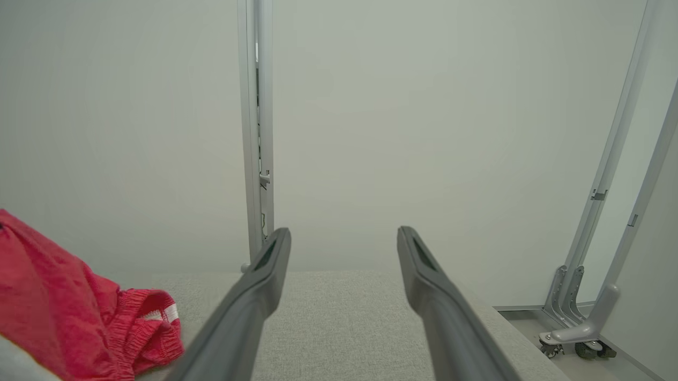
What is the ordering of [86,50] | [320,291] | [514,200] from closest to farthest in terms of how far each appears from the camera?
[320,291] < [86,50] < [514,200]

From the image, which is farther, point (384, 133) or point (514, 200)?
point (514, 200)

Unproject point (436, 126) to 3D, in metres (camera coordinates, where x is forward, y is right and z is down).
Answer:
(0.703, 0.253, -0.167)

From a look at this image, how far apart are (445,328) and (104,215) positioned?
2.791ft

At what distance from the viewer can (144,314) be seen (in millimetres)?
267

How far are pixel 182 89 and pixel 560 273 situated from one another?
1.223m

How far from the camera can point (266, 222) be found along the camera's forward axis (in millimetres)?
717

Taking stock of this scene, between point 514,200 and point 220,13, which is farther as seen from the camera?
point 514,200

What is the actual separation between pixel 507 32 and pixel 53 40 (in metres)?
1.039

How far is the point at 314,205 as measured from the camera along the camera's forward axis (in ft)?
2.361

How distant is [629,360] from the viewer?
61.1cm

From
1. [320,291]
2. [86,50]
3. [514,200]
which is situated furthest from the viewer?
[514,200]

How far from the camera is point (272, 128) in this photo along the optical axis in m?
0.666

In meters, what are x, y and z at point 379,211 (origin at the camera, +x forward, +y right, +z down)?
(0.741, 0.113, 0.061)

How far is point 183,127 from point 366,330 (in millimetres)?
603

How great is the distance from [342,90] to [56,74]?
0.640 meters

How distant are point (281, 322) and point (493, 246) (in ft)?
2.395

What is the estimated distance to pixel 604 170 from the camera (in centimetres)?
75.8

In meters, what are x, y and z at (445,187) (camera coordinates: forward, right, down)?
(0.743, 0.296, -0.008)

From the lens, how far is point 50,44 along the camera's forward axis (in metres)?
0.561

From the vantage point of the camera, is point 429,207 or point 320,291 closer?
point 320,291

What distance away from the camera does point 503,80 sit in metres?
0.690

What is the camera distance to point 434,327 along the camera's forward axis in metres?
0.067
